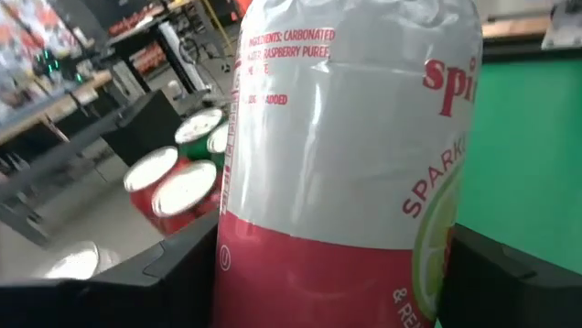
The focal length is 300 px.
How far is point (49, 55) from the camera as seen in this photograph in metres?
2.497

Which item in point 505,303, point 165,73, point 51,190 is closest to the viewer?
point 505,303

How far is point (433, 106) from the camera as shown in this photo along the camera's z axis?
64 millimetres

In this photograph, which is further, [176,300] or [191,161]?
[191,161]

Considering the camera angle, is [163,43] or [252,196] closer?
[252,196]

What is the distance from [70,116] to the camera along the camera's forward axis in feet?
8.041

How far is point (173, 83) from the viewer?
344.3cm

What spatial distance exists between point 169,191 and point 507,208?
0.326m

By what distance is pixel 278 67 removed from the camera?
0.221ft

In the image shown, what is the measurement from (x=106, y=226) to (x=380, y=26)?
2.538m

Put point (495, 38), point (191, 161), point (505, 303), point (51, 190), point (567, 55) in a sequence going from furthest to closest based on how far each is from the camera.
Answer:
point (51, 190), point (495, 38), point (567, 55), point (191, 161), point (505, 303)

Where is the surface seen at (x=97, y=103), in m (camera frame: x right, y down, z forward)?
(-1.681, -0.520, 2.564)

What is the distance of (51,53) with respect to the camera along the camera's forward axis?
8.254 ft

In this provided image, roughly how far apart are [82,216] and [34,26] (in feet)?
8.034

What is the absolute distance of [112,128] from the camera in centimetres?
211.5

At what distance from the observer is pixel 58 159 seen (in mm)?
2284

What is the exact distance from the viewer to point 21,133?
88.38 inches

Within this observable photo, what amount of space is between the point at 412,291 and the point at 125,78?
11.238 ft

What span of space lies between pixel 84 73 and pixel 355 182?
317.5 centimetres

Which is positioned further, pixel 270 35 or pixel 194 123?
pixel 194 123

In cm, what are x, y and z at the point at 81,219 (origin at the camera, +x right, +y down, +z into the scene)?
(-167.2, 44.3, 235.1)

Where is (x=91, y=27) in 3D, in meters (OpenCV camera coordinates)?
(-2.069, -1.406, 3.057)

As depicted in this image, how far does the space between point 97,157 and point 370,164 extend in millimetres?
3151
